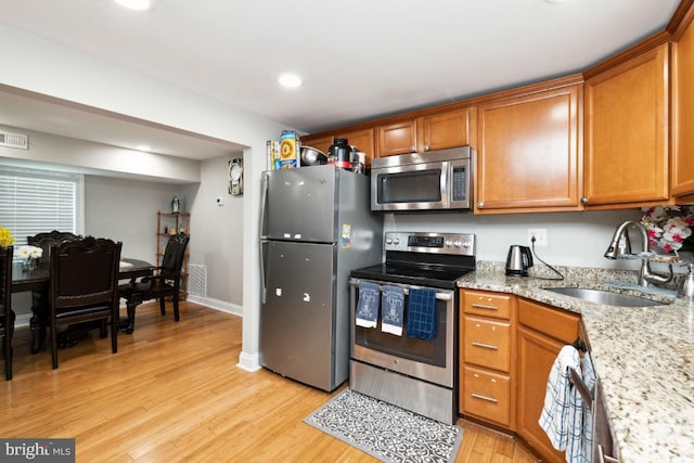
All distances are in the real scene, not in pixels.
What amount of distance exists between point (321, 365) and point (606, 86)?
8.16ft

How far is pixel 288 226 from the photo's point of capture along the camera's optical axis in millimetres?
2482

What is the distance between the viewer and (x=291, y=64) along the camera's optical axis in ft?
6.14

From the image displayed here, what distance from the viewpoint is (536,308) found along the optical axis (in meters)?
1.66

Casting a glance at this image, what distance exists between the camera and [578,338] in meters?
1.32

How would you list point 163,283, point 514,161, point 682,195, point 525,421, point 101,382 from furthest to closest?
point 163,283, point 101,382, point 514,161, point 525,421, point 682,195

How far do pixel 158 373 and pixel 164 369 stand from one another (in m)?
0.08

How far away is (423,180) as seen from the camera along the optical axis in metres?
2.32

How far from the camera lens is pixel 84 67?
177 centimetres

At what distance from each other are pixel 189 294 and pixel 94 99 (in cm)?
392

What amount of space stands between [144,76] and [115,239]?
351 cm

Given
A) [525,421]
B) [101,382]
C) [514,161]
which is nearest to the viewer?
[525,421]

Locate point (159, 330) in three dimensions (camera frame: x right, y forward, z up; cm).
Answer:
(-219, 370, -115)

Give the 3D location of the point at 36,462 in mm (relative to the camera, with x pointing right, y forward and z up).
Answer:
(-1620, 1650, -1204)

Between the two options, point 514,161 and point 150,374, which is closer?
point 514,161

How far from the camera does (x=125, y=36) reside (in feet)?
5.31

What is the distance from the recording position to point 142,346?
321 centimetres

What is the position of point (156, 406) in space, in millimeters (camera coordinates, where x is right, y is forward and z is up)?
(-1300, 2162, -1193)

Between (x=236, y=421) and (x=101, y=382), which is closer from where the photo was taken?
(x=236, y=421)

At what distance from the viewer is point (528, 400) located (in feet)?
5.62

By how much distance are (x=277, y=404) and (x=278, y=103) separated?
2218 mm

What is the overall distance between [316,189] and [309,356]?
126 cm

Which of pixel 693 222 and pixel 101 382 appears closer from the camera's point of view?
pixel 693 222
